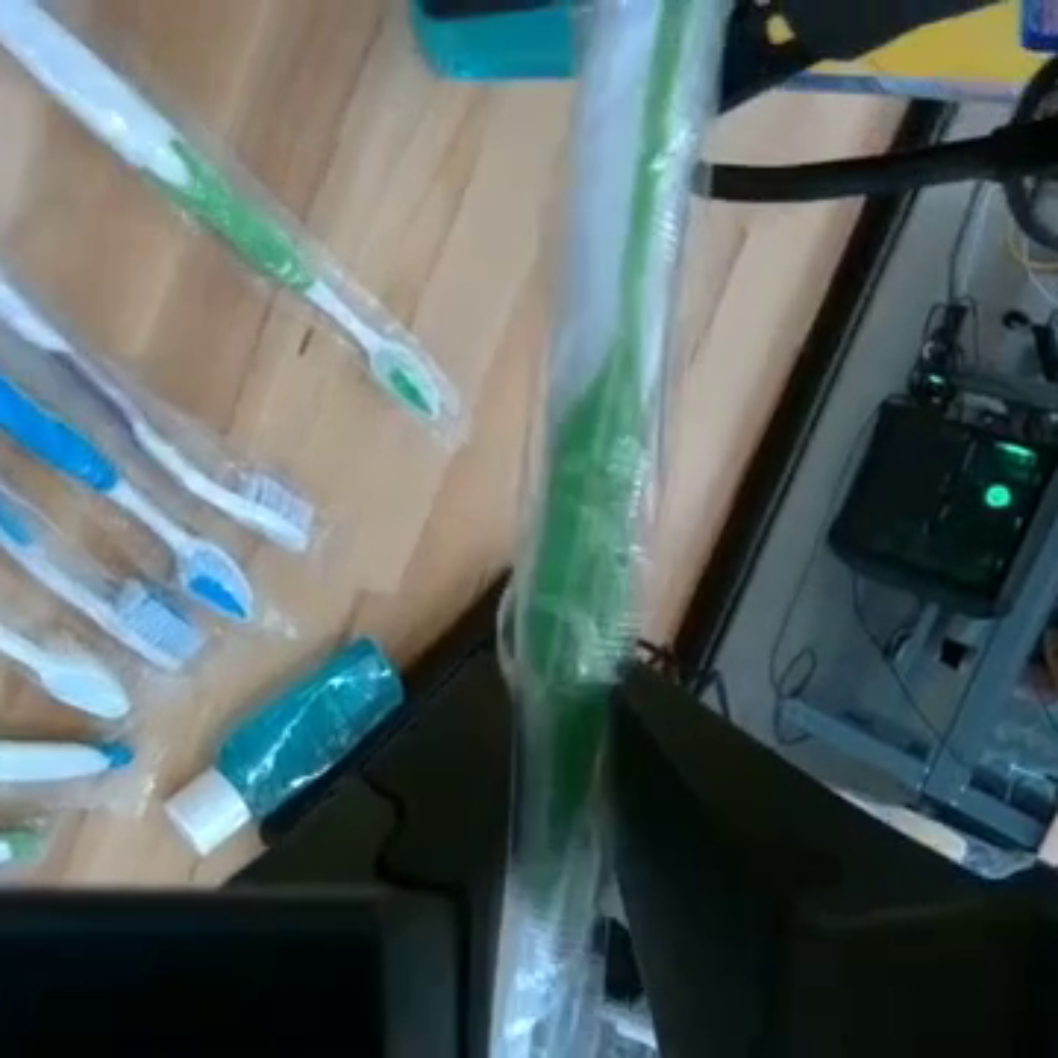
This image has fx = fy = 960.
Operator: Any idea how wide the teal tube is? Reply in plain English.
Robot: The real-world width of the teal tube is close to 0.034 metres.
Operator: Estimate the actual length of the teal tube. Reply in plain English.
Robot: The longest side of the teal tube is approximately 0.093 metres.
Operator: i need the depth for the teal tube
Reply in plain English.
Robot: The teal tube sits 0.334 metres from the camera.
